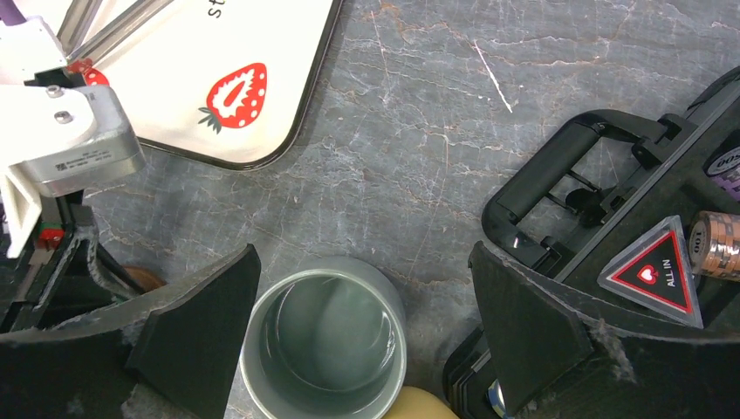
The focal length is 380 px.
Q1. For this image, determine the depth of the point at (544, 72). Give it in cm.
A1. The point at (544, 72) sits about 30.8 cm away.

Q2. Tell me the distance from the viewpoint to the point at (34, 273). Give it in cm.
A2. Estimated at 17.1 cm.

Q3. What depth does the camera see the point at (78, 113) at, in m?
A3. Estimated at 0.152 m.

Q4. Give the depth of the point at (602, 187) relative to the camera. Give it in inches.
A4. The camera is 11.6 in from the point at (602, 187).

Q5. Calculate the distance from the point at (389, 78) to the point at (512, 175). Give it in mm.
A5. ~126 mm

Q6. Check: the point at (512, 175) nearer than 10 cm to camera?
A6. No.

